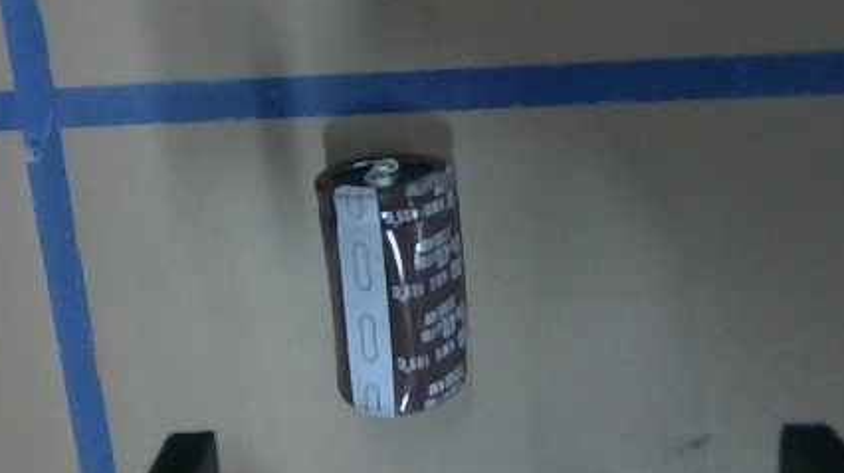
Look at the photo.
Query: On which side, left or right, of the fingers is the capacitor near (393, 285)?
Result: Left.
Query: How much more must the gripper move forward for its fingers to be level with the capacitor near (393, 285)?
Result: Approximately 1.2 in.
